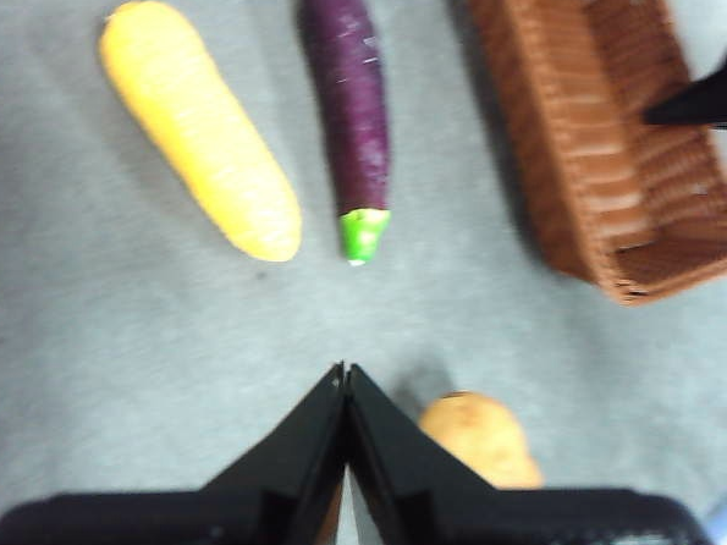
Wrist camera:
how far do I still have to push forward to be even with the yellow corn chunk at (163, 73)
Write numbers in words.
one hundred forty-nine millimetres

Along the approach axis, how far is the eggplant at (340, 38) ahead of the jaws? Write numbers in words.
two hundred eighteen millimetres

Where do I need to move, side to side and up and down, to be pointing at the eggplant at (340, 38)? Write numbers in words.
left: three millimetres and up: eighty-four millimetres

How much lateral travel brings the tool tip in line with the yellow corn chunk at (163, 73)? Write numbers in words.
left: eighty-one millimetres

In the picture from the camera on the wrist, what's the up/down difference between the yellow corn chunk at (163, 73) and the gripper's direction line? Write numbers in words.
up: sixty-seven millimetres

